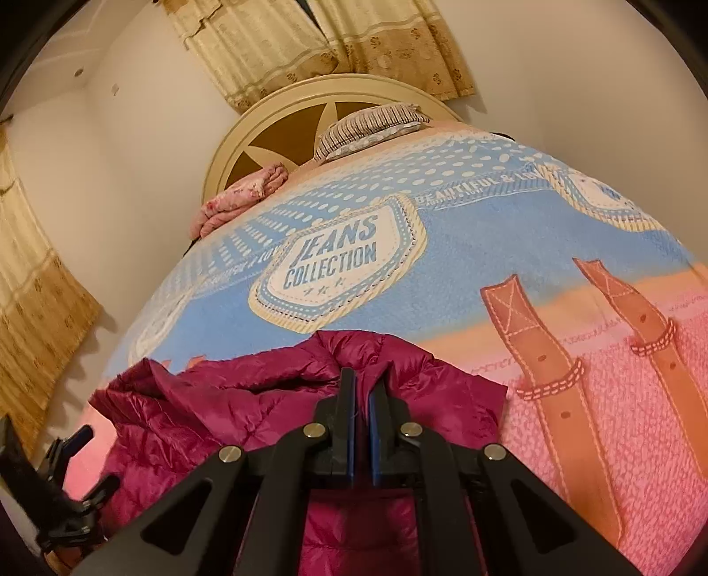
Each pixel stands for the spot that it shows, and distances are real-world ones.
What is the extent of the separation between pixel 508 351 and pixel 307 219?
1.903 ft

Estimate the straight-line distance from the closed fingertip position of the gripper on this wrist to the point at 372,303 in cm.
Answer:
20.6

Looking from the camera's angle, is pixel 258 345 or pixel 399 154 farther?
pixel 399 154

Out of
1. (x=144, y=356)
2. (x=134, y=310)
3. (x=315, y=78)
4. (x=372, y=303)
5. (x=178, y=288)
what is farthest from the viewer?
(x=134, y=310)

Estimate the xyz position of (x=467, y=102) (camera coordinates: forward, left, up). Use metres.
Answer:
(1.264, -0.701, 1.252)

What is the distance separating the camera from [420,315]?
0.938 feet

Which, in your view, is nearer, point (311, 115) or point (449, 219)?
point (449, 219)

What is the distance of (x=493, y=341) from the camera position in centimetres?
22.4

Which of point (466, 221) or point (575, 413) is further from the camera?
point (466, 221)

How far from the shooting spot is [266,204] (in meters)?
1.07

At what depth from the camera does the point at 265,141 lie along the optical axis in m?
1.42

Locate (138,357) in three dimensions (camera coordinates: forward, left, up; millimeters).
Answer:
(522, 559, -143)

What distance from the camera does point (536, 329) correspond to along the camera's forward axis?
20.9cm

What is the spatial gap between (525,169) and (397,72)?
131.1cm

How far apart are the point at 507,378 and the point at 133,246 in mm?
2320

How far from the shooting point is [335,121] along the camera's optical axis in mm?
1352

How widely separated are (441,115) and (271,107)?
1.03m

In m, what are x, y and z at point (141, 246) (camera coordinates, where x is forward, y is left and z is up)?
(1.605, 1.684, 0.436)

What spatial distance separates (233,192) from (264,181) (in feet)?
0.55

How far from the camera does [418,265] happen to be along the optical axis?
350 mm

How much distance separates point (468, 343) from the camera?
0.23 m

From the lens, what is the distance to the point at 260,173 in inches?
51.08

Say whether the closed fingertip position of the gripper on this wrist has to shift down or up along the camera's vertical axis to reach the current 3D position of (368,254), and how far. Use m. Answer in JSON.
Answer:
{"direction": "up", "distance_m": 0.110}

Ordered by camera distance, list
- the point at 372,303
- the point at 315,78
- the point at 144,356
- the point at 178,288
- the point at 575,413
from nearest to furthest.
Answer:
the point at 575,413 < the point at 372,303 < the point at 144,356 < the point at 178,288 < the point at 315,78

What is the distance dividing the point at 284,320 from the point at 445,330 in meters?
0.23

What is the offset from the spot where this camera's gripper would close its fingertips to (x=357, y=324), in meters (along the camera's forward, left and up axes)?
(0.185, 0.000, 0.010)

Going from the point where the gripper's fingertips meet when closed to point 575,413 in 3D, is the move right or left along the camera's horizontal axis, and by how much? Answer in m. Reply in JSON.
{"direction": "right", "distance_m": 0.163}
